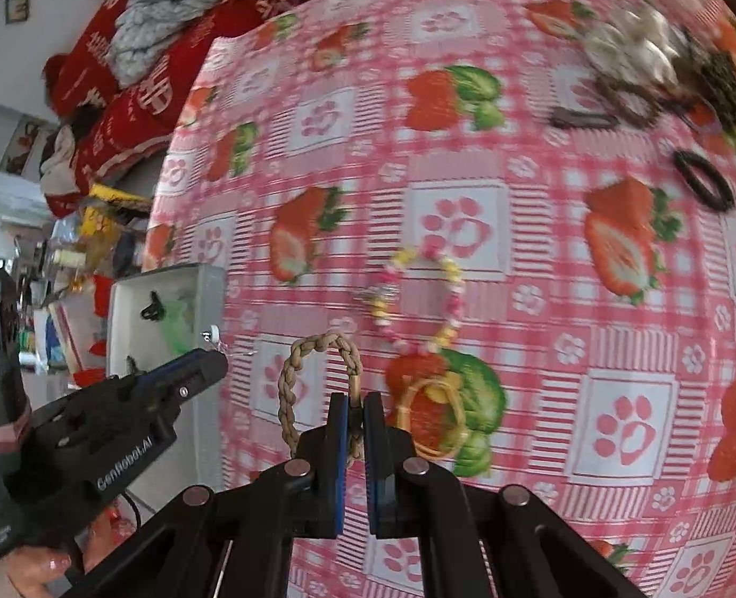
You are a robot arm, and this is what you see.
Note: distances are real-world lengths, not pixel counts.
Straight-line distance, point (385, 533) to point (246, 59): 57.1 cm.
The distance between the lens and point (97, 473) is 7.6 cm.
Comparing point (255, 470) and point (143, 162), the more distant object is point (143, 162).
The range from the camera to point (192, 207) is 36.2 cm.
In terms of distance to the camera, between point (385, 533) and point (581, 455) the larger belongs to point (581, 455).
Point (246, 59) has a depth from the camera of 38.5 cm.
